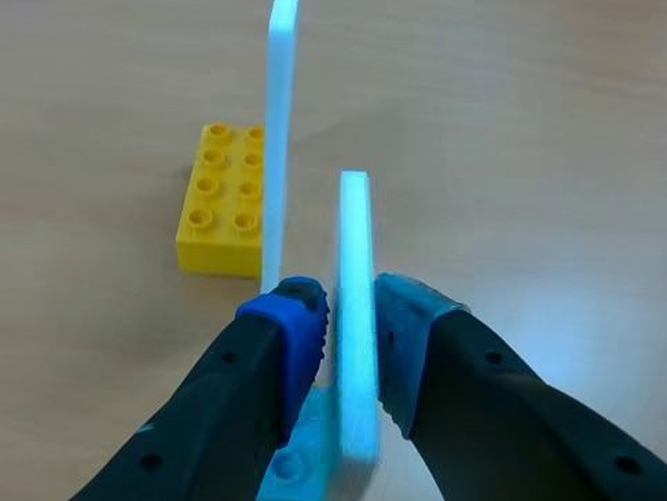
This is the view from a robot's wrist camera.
Does the spot at pixel 589,285 appear closer to the camera than the spot at pixel 579,37 in this picture? Answer yes or no.
Answer: yes
Is the yellow brick in front of the spot at pixel 149,454, as seen from the camera? Answer yes or no. Don't guess: give "N/A" if it isn't shown.
Answer: no
how far away is the spot at pixel 483,255 from the camera in this shot
Answer in a sentence.
Answer: The spot at pixel 483,255 is at a depth of 216 mm.
